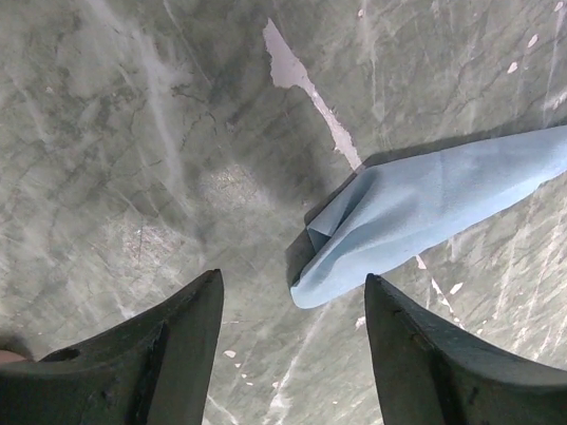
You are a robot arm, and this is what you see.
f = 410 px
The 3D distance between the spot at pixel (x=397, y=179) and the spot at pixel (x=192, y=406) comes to 10.9 cm.
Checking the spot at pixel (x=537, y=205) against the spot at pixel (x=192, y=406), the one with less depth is the spot at pixel (x=192, y=406).
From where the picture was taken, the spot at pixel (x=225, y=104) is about 13.2 cm away.
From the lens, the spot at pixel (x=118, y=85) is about 11.9 cm away.
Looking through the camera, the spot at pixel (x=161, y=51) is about 11.8 cm away.
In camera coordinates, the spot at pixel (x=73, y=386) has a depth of 5.2 cm.
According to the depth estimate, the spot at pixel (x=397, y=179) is 16.3 cm from the camera.
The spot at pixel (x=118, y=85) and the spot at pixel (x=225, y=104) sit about 3.1 cm from each other.
